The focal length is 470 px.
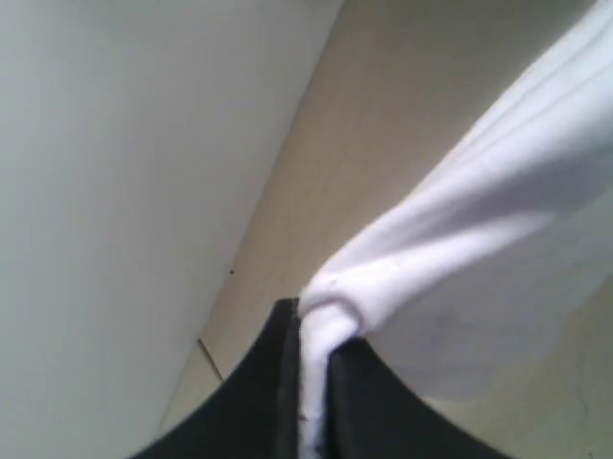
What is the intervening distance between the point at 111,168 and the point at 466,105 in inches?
13.42

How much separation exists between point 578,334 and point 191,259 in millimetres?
424

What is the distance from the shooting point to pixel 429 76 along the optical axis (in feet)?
1.432

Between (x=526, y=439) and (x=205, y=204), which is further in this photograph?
(x=205, y=204)

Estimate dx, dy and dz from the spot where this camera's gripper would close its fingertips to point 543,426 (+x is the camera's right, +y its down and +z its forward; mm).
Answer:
(161, 117, 204)

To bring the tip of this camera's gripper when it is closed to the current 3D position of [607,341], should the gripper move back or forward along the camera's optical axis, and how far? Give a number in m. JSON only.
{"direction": "forward", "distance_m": 0.183}

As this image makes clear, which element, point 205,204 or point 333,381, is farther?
point 205,204

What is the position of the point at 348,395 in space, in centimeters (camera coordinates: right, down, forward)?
(0.7, 2.9, 7.4)

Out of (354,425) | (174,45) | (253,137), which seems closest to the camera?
(354,425)

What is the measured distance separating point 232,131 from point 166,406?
0.434 metres

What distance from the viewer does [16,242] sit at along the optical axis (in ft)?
1.495

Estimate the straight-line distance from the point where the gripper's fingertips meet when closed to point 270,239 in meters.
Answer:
0.463

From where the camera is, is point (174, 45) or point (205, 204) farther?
point (205, 204)

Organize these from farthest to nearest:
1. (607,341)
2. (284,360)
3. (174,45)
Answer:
1. (174,45)
2. (607,341)
3. (284,360)

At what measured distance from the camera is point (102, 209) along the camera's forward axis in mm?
488

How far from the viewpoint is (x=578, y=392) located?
1.019 feet

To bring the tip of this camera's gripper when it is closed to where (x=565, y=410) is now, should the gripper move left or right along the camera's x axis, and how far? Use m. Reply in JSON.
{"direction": "right", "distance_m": 0.171}

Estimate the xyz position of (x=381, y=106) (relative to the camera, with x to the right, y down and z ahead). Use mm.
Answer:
(77, -102, 475)

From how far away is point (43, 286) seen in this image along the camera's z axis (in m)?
0.494

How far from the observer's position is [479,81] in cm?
39.8

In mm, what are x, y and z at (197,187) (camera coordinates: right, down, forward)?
(-123, -23, 541)

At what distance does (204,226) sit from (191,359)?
0.225 m

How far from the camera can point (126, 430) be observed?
0.679 m

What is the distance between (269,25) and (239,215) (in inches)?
9.09

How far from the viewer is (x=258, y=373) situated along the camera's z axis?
3.21 inches

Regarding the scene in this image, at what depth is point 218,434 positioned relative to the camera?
6.3 centimetres

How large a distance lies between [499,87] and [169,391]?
1.943 ft
